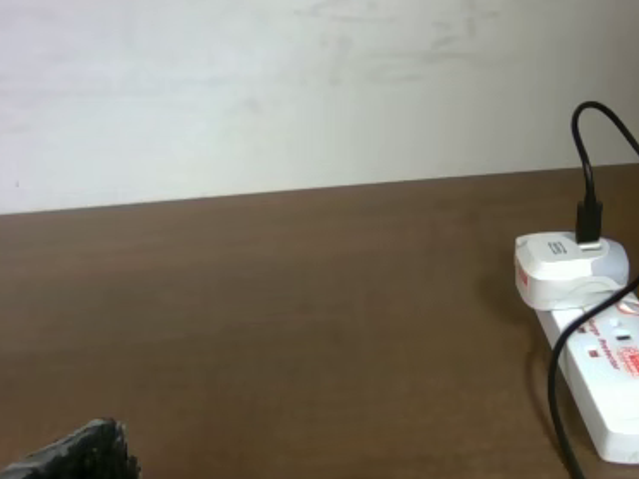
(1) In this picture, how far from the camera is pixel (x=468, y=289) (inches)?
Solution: 16.6
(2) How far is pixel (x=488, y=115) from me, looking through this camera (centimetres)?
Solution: 57.6
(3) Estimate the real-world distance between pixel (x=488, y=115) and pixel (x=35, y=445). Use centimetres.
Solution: 48.4
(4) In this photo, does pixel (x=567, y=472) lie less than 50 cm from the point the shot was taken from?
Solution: Yes.
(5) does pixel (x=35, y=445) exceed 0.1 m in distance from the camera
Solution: Yes.
